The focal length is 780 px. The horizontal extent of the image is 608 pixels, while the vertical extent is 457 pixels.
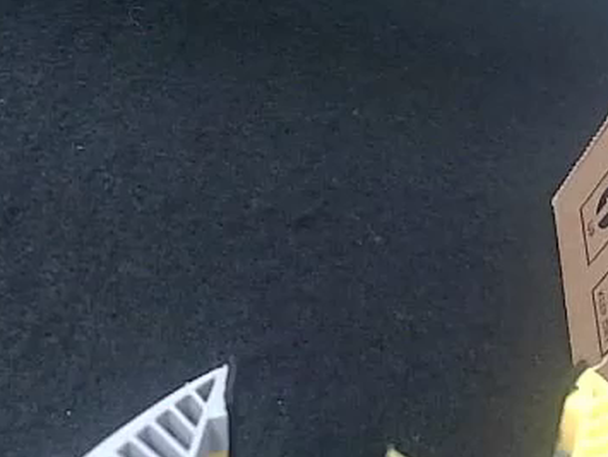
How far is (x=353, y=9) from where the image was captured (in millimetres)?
322

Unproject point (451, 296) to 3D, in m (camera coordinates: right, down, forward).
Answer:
(0.045, 0.021, 0.233)

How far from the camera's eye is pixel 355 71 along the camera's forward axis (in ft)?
0.969

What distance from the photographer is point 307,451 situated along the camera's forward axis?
0.192 metres

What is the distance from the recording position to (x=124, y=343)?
20.2 centimetres

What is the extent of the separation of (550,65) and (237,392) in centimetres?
20.4

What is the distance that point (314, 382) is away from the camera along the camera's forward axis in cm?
20.5

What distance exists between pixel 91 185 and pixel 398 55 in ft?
0.442

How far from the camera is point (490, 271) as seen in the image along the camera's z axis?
243 mm

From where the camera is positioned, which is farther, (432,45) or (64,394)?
(432,45)

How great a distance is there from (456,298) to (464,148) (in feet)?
0.226

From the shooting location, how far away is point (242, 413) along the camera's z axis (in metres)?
0.196

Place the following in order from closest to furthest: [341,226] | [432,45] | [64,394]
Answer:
1. [64,394]
2. [341,226]
3. [432,45]

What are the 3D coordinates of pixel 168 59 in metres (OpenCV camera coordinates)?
(-0.047, -0.059, 0.279)

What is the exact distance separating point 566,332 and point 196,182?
0.122m

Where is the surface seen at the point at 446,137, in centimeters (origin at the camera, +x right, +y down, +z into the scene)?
(5.1, -3.2, 28.1)

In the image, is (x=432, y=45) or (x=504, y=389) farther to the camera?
(x=432, y=45)

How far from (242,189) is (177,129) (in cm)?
3.2

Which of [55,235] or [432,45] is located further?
[432,45]

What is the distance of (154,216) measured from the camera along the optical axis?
0.232 m

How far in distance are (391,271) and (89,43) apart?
5.20 inches

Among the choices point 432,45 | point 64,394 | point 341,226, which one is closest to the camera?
point 64,394

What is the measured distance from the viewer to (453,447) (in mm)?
201
